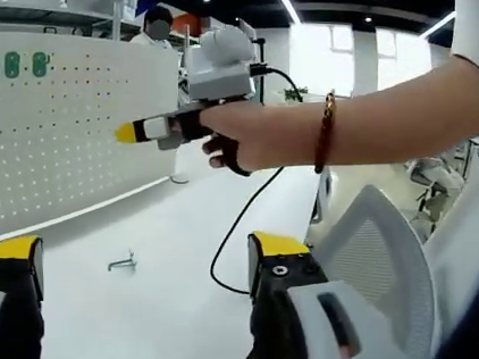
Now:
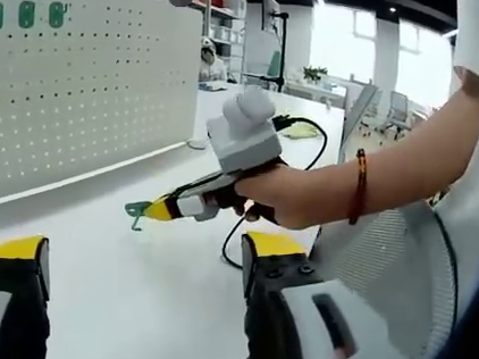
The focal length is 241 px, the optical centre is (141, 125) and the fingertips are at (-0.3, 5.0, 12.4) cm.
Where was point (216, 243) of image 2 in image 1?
[205, 268]
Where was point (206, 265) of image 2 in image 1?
[197, 290]
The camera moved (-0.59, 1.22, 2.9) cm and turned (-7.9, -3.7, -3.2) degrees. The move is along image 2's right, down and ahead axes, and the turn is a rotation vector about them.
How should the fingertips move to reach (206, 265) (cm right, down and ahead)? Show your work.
Match in image 1: (197, 290)
Lens distortion: too large to triangulate
Estimated depth ≈ 27.3 cm
Right of the camera ≈ 8.6 cm
Down from the camera ≈ 18.5 cm
Offset = (right, down, depth) - fingertips = (8.6, 18.5, 27.3) - (-0.3, 5.0, 12.4) = (8.9, 13.5, 14.9) cm
Between the fingers? no
